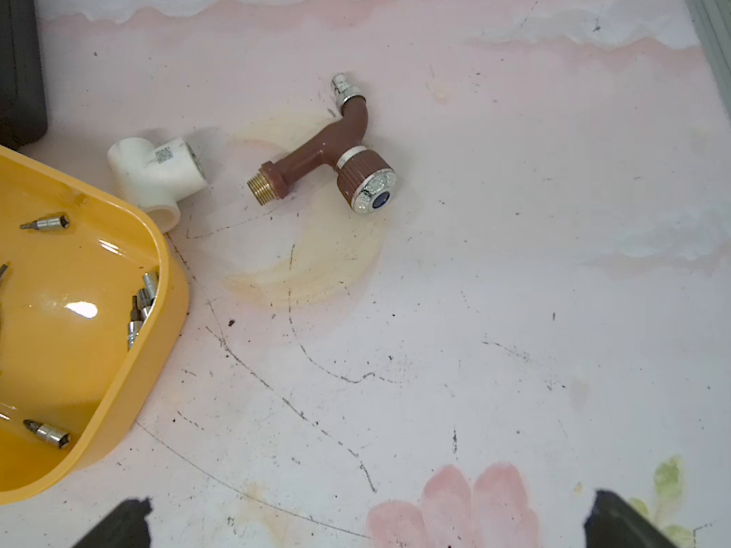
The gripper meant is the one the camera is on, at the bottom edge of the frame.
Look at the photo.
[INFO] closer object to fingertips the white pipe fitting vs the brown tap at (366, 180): The brown tap
